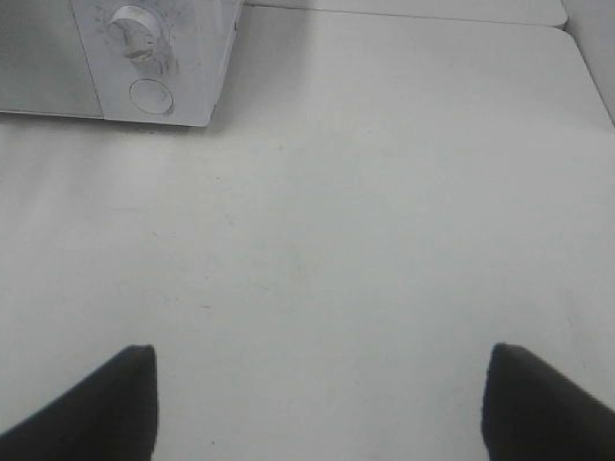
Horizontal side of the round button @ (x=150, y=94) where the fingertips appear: right
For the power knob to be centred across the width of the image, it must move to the right.
